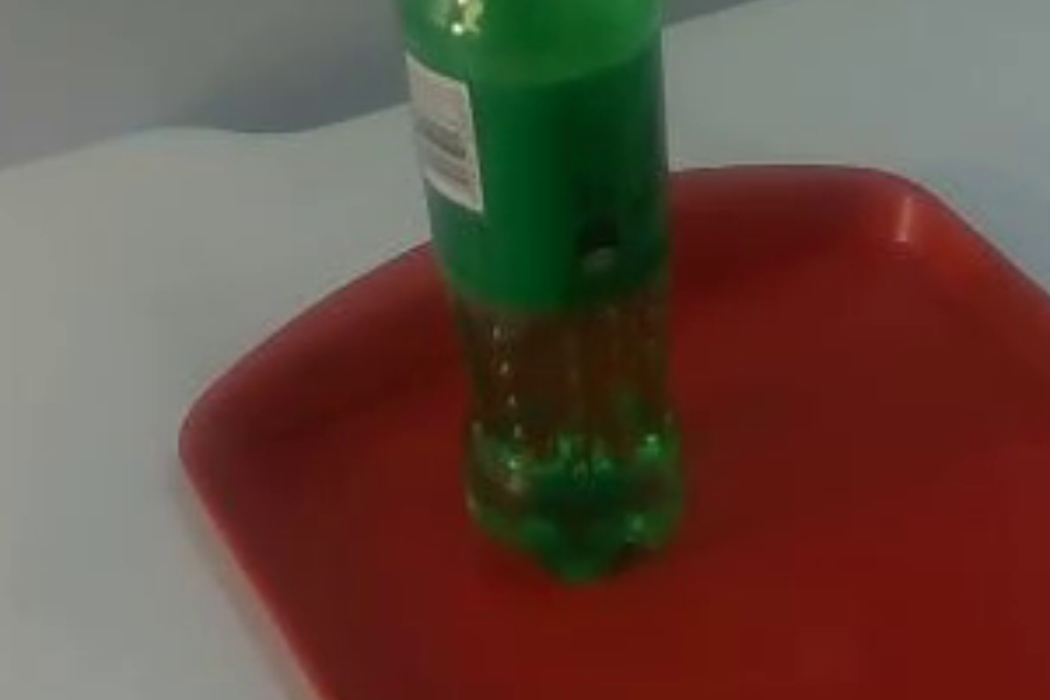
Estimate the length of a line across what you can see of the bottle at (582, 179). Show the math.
Actual size: about 5.6 cm
Opposite edges: (429, 187), (667, 176)
Size in pixels = sqrt((667 - 429)^2 + (187 - 176)^2) = 238 px
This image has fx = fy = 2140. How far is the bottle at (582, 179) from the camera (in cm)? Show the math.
Distance = focal length * actual size / size in pixels = 2140 * 5.6 / 238 = 50.4 cm
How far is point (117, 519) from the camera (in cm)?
61.8
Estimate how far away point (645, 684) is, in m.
0.56
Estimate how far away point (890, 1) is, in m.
0.82
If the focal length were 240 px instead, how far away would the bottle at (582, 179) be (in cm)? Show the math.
Distance = focal length * actual size / size in pixels = 240 * 5.6 / 238 = 5.6 cm
